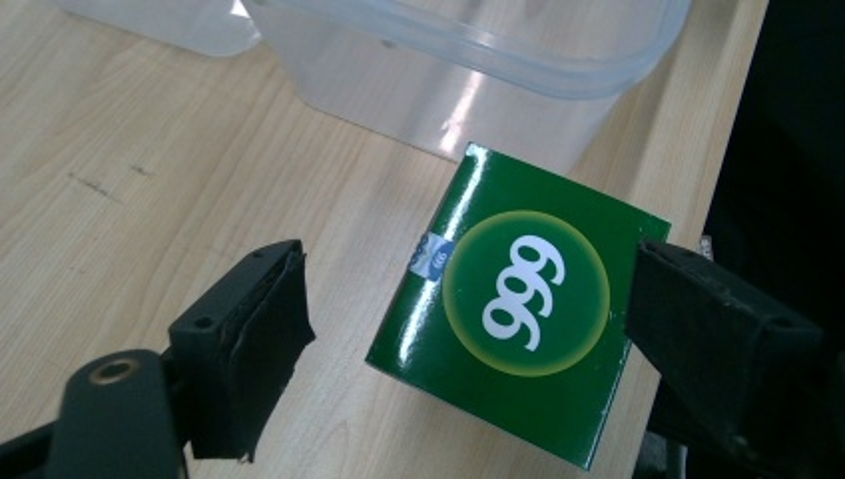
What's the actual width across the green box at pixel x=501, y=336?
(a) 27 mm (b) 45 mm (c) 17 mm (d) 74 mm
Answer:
d
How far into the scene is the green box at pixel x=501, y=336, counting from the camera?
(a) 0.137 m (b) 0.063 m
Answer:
a
